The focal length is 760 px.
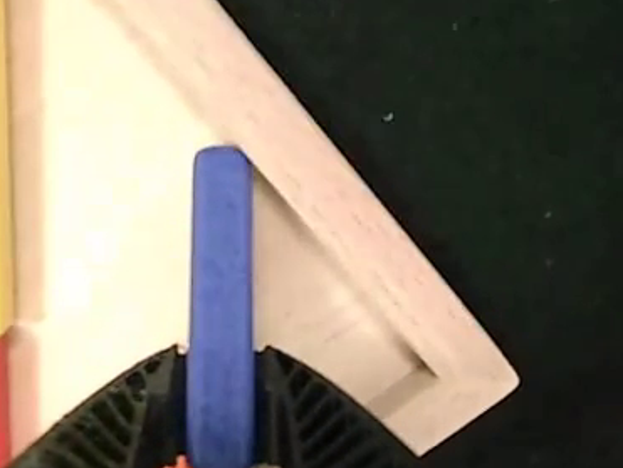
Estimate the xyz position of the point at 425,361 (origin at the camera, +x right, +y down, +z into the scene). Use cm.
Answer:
(2.1, 2.3, 13.8)

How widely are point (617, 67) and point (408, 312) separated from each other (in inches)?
2.03

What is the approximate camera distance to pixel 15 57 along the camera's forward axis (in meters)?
0.120

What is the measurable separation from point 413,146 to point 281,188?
0.023 metres

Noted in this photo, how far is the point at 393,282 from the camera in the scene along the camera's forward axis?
5.24 inches

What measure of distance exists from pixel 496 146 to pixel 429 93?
0.048 ft

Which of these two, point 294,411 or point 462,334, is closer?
point 294,411

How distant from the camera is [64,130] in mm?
124

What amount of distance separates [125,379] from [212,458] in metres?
0.018

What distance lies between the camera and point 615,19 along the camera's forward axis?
124 millimetres

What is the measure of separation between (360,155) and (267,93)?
18 mm

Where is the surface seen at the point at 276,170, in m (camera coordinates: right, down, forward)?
(-0.006, -0.010, 0.126)

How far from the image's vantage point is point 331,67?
0.400ft

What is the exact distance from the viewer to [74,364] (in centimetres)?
13.6

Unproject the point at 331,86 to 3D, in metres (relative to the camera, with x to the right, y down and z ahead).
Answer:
(0.003, -0.023, 0.123)

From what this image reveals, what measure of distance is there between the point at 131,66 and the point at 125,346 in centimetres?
4.9

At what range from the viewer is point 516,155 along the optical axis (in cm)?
12.9

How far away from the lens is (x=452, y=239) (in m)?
0.132

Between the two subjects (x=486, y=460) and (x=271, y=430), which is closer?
(x=271, y=430)

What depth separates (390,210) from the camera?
130 millimetres
